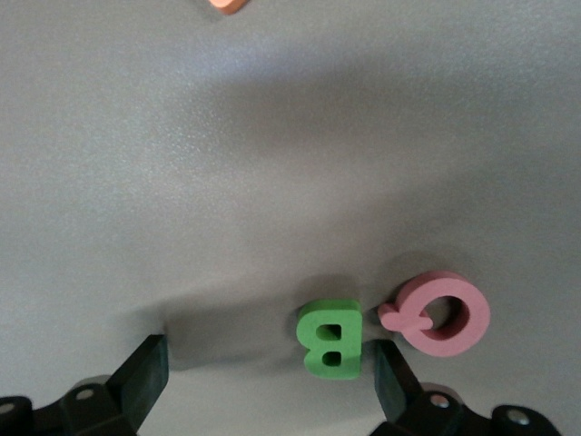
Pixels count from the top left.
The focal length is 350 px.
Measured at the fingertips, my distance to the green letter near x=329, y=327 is 4 centimeters.
